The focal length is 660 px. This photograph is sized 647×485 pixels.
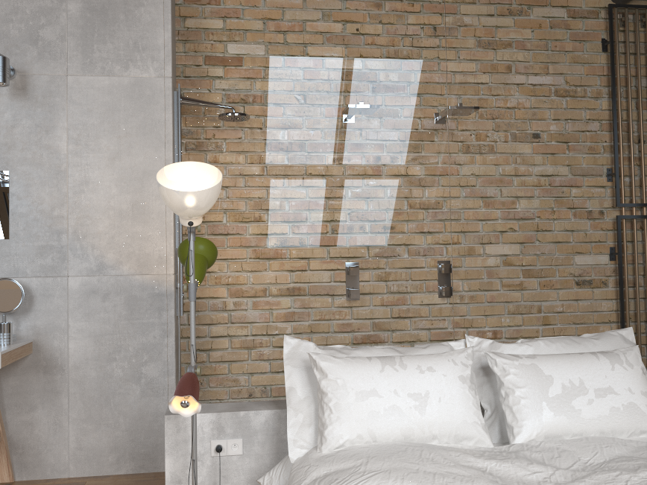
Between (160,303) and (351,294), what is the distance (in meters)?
1.16

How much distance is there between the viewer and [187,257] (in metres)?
2.66

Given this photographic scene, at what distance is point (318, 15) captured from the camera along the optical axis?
3.28 meters

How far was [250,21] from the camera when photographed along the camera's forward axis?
3219 mm

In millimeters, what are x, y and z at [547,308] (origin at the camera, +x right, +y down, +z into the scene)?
(1148, 340, 3419)

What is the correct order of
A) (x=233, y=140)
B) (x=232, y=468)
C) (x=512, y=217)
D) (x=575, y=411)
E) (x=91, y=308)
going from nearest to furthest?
(x=575, y=411) → (x=232, y=468) → (x=233, y=140) → (x=512, y=217) → (x=91, y=308)

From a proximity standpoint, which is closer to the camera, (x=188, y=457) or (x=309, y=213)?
(x=188, y=457)

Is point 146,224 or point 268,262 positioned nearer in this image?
point 268,262

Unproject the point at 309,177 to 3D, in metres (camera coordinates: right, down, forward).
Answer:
(-0.07, -0.32, 3.24)

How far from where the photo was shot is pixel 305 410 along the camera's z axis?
277cm

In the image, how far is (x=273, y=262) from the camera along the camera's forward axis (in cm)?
320

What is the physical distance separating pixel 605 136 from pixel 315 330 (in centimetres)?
184

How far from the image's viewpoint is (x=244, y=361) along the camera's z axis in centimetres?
316

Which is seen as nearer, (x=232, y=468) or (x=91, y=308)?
(x=232, y=468)

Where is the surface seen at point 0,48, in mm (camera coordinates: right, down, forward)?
(-1794, -1080, 3622)

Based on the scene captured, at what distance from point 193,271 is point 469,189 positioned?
1476mm

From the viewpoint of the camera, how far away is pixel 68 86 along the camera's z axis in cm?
367

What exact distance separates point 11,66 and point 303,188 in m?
1.80

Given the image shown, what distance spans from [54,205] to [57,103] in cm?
57

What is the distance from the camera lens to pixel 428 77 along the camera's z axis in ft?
11.0

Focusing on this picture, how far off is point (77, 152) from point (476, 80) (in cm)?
221

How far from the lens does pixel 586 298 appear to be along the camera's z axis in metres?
3.46

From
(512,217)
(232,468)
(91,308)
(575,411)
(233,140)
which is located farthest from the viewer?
(91,308)
